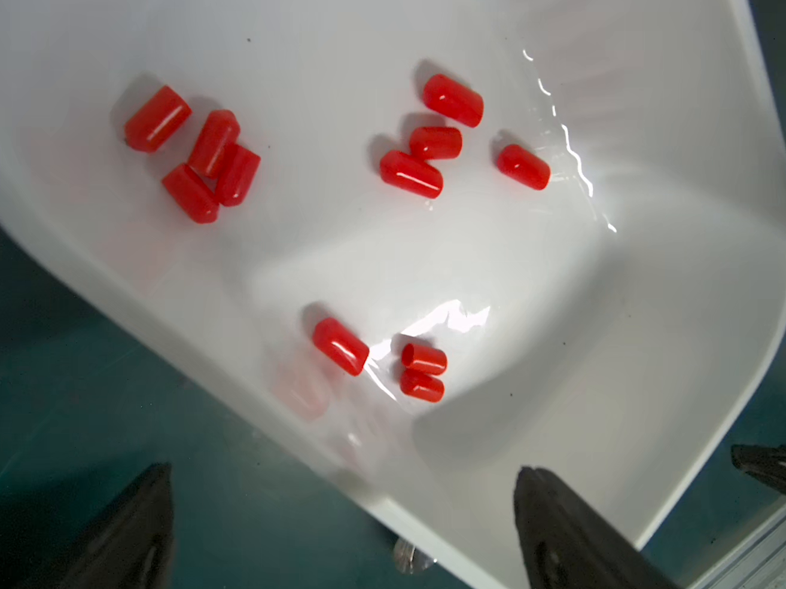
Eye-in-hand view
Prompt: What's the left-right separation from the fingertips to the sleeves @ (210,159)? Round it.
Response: Looks like 4cm to the left.

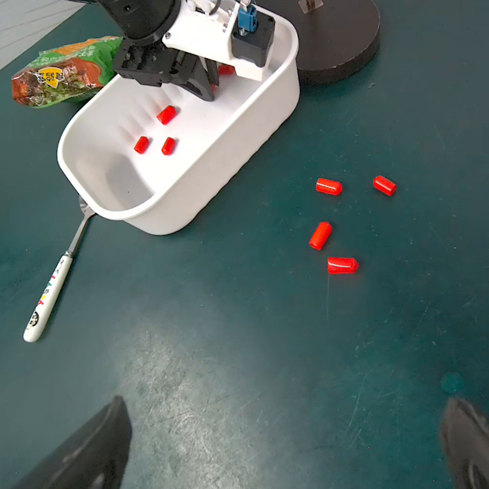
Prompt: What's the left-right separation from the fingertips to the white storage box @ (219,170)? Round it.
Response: Looks like 6cm to the left.

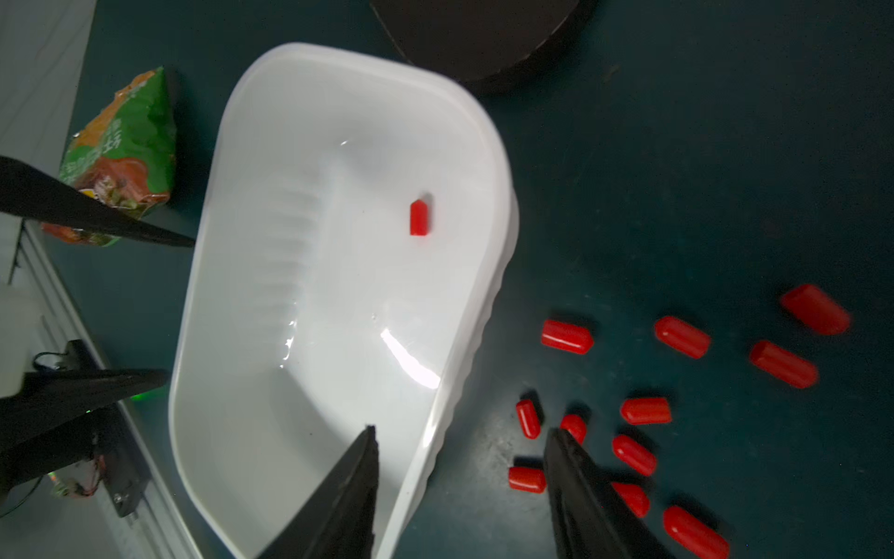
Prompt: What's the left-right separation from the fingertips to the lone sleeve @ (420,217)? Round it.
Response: Looks like 2cm to the left.

